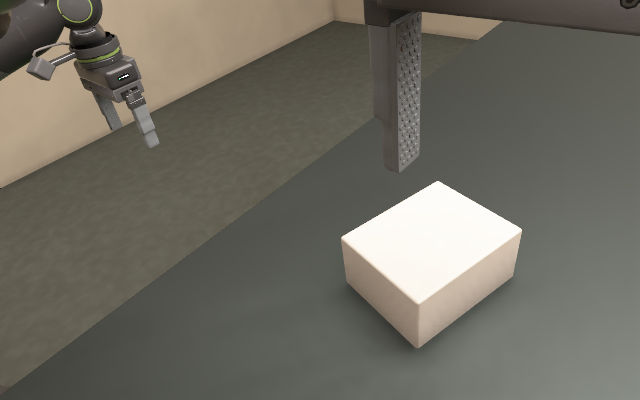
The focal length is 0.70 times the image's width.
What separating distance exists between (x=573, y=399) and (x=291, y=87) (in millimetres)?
2415

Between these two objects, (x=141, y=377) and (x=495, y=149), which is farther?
(x=495, y=149)

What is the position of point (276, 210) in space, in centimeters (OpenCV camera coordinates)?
(-4.3, 1.0, 44.1)

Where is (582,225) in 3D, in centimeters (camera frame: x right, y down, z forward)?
(21.9, 2.1, 37.5)

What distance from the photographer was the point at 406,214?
0.338 m

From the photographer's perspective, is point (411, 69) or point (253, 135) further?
point (253, 135)

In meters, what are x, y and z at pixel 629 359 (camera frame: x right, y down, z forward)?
(0.194, 0.100, 0.281)

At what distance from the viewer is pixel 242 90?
102.08 inches

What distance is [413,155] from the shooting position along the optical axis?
232 millimetres

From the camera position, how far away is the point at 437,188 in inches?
14.07

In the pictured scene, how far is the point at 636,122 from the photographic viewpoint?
0.481m

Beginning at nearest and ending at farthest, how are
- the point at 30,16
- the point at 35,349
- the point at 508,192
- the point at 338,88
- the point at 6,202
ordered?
the point at 508,192 < the point at 30,16 < the point at 35,349 < the point at 6,202 < the point at 338,88

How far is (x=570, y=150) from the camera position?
457 mm

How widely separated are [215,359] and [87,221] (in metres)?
1.699

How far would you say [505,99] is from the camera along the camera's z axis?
0.555 metres

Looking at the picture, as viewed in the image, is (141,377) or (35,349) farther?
(35,349)

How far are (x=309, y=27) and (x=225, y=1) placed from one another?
2.490 ft

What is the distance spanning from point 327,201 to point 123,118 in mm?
2271

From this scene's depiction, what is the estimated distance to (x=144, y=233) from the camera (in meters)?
1.684

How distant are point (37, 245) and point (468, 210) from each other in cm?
182.3

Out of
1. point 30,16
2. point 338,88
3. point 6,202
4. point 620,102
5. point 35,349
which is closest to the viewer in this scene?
point 620,102

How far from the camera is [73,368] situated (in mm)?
328

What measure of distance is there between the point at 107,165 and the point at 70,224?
419 mm
